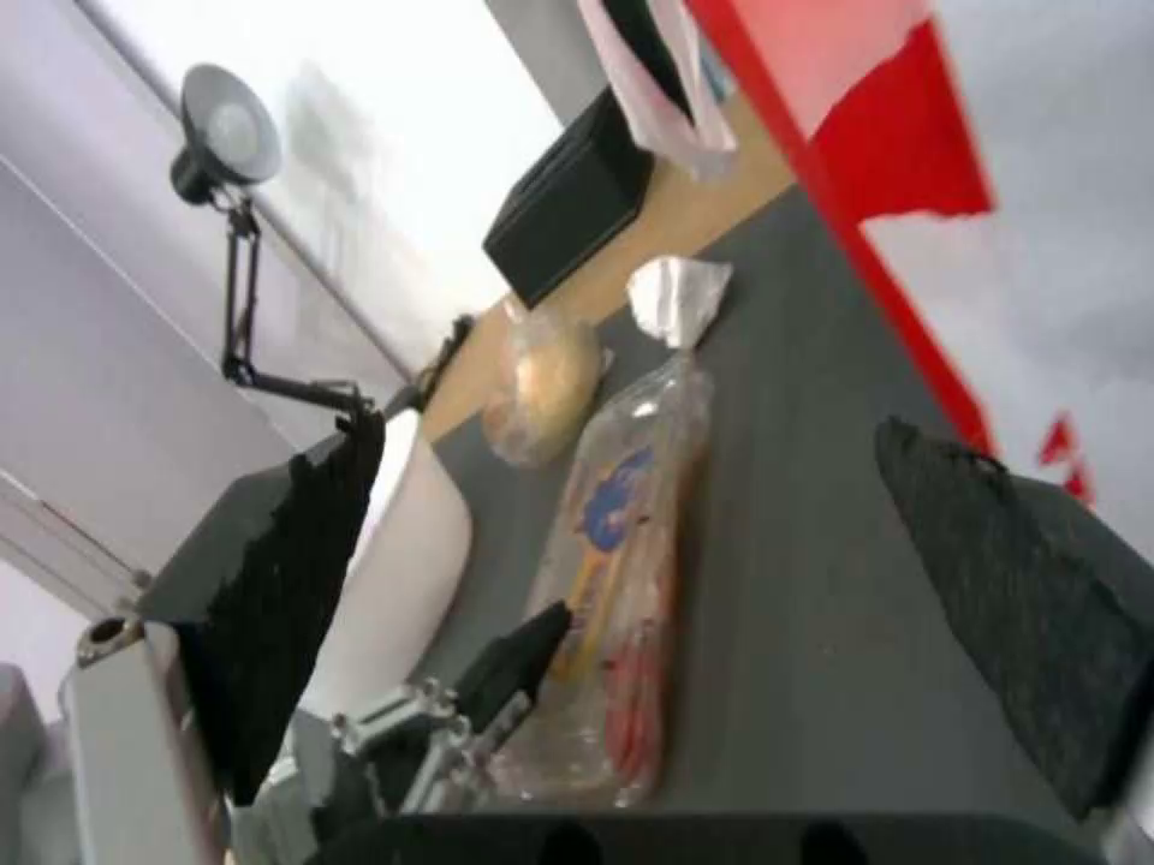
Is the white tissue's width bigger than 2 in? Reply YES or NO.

YES

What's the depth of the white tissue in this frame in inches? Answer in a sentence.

I'd say 16.5 in.

